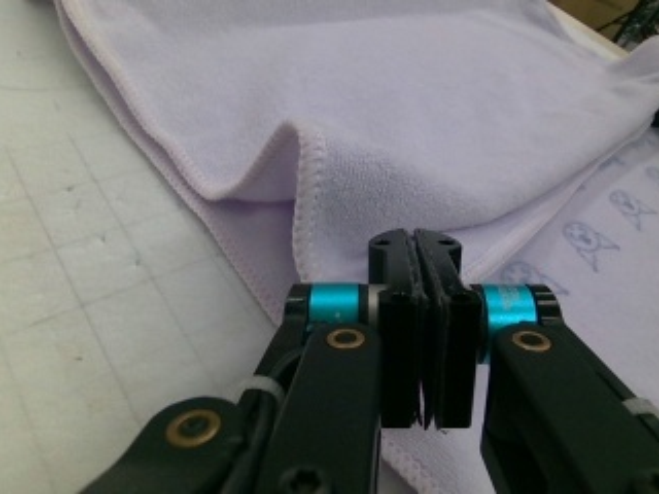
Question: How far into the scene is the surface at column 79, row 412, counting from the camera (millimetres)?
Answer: Roughly 116mm from the viewpoint.

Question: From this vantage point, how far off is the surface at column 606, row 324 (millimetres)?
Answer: Around 173mm.

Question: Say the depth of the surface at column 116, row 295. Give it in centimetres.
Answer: Roughly 13.8cm.

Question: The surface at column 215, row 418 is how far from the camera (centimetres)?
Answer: That's 5.7cm.

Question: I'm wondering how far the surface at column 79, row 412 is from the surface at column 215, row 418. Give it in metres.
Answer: Approximately 0.078m.

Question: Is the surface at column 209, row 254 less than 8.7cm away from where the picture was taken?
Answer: No.

